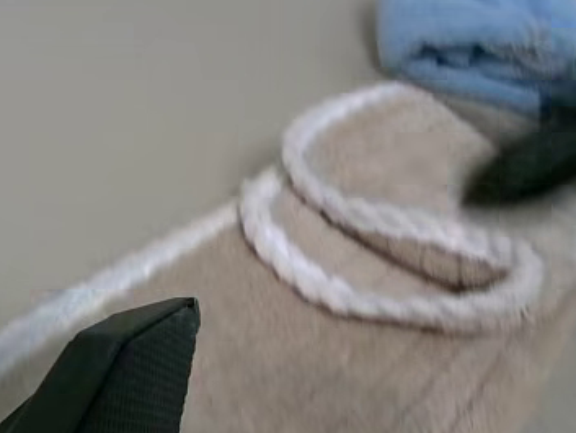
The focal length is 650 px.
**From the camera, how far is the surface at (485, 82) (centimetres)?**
35.1

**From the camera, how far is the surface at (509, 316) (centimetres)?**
21.1

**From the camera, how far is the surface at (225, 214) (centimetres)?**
22.6

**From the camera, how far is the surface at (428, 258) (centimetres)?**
22.0

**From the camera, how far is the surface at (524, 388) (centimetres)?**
18.7

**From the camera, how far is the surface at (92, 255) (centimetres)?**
20.0

